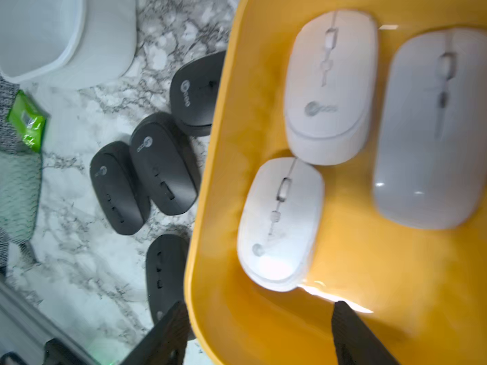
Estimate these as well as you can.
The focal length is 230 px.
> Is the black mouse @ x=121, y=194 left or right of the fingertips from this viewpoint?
left
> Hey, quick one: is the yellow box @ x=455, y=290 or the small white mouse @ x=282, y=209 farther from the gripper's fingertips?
the yellow box
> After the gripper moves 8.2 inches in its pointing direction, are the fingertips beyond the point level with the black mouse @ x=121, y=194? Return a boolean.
true
